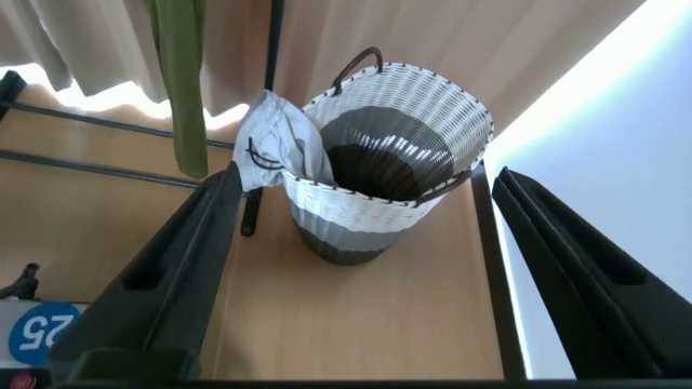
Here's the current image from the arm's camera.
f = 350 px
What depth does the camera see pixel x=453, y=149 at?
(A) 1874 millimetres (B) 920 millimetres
(B)
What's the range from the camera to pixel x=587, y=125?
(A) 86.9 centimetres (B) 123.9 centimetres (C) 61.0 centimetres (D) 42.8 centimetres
(A)
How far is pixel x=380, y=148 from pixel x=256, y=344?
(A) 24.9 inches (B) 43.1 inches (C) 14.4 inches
(A)
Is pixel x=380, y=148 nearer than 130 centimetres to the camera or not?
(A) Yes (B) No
(A)
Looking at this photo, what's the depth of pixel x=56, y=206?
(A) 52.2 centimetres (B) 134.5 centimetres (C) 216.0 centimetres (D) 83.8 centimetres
(D)
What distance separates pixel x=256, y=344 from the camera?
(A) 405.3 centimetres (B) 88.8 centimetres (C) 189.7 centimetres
(B)
